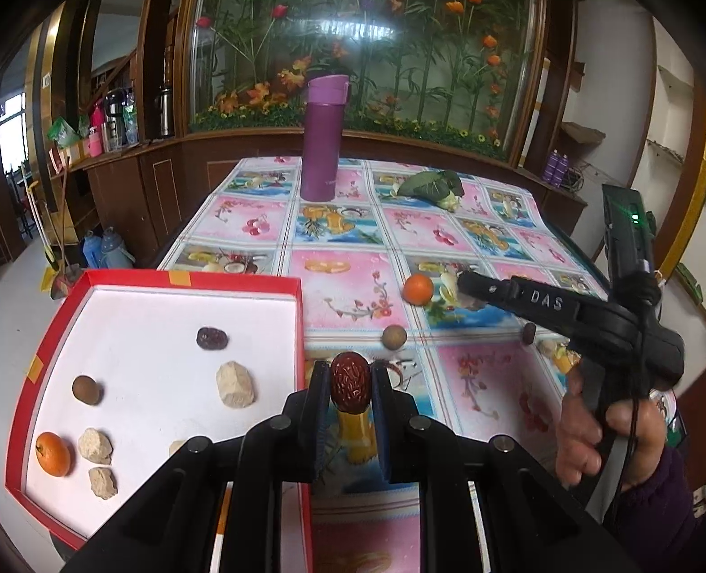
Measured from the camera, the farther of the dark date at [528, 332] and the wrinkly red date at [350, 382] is the dark date.
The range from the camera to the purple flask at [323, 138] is three hundred ninety-nine millimetres.
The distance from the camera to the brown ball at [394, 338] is two hundred thirty-nine millimetres.
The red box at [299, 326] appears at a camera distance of two hundred twenty-three millimetres.
